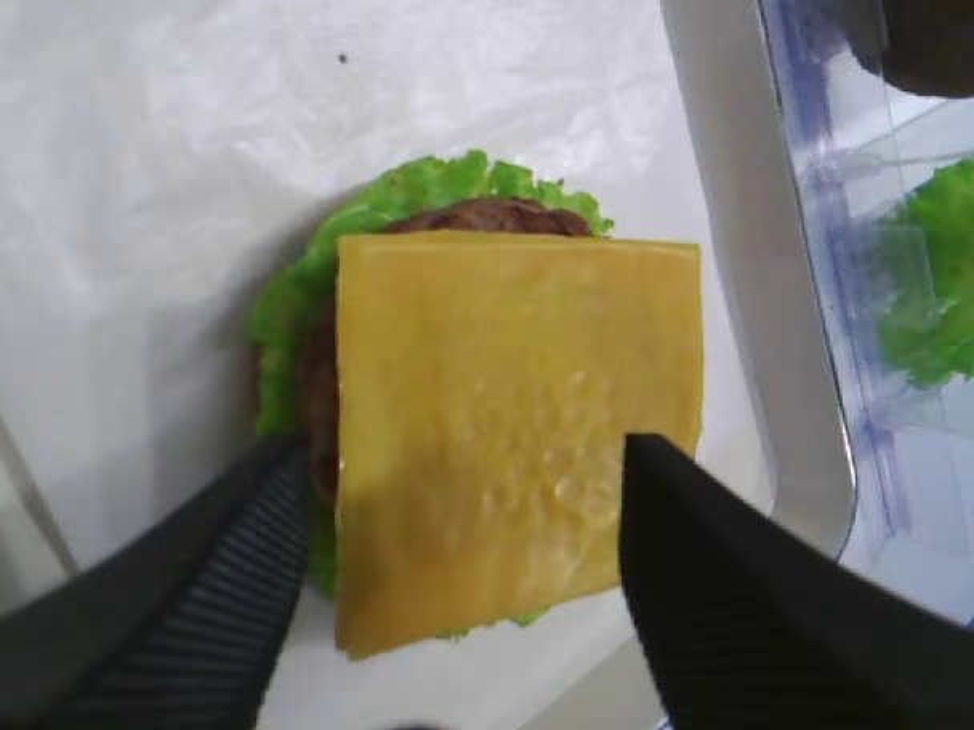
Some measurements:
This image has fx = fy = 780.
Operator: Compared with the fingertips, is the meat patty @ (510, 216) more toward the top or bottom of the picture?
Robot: top
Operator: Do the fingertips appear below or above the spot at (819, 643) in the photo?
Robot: above
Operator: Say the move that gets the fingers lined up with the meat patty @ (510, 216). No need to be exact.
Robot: right: 0.01m / up: 0.03m
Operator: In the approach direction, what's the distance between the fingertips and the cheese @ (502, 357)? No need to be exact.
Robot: approx. 0.04m
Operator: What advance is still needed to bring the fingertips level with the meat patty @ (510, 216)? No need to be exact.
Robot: approx. 0.06m
